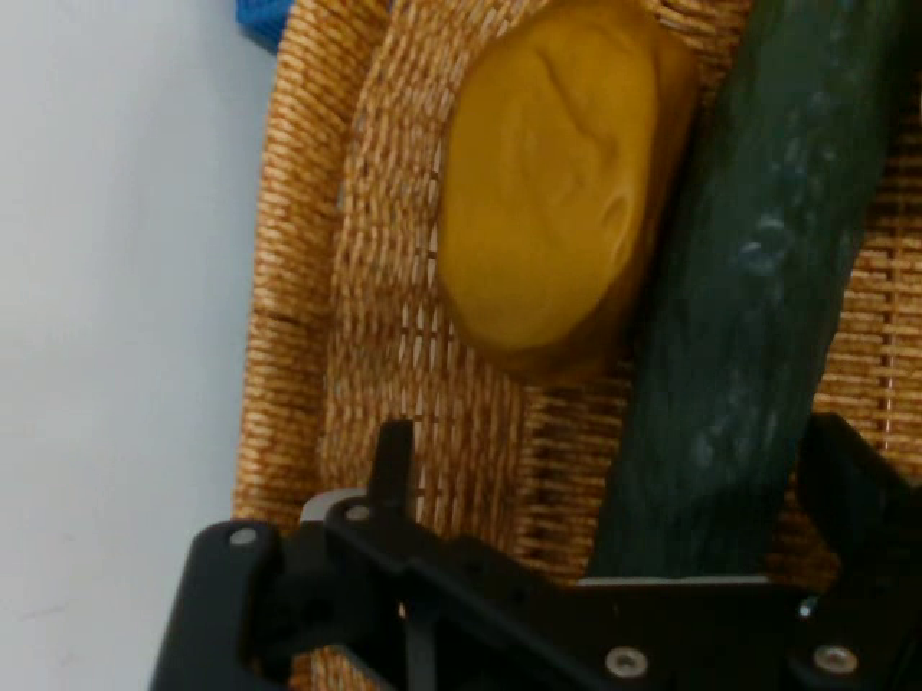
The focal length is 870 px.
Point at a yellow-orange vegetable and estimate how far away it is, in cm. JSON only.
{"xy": [555, 179], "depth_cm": 18.6}
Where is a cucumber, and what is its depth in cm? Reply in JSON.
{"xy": [757, 287], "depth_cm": 17.5}
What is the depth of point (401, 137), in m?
0.222
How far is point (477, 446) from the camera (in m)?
0.241
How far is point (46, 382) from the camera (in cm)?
32.9
